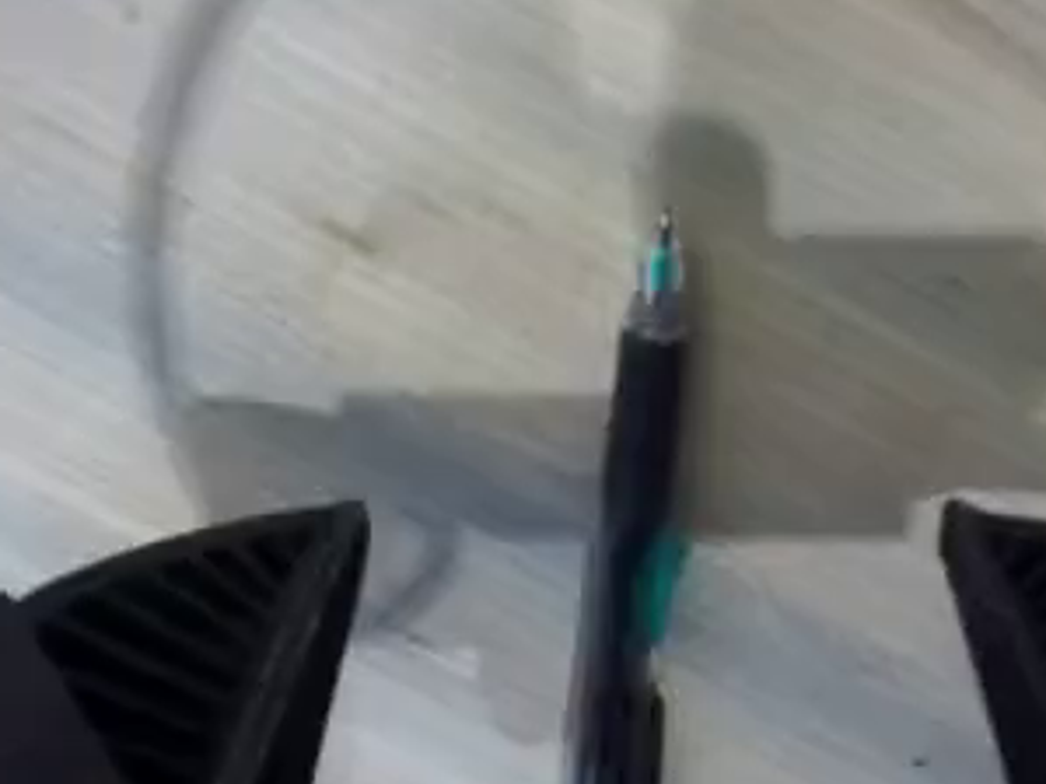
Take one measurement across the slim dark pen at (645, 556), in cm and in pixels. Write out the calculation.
Actual size ≈ 1.6 cm
Endpoints: (589, 551), (679, 560)
Size in pixels = sqrt((679 - 589)^2 + (560 - 551)^2) = 90 px
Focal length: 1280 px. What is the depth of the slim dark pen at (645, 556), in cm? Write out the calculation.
Depth = focal length * actual size / size in pixels = 1280 * 1.6 / 90 = 22.8 cm
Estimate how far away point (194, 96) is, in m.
0.197
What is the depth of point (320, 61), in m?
0.194
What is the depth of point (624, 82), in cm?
19.3
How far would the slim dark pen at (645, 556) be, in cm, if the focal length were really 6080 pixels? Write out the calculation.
Depth = focal length * actual size / size in pixels = 6080 * 1.6 / 90 = 108.1 cm
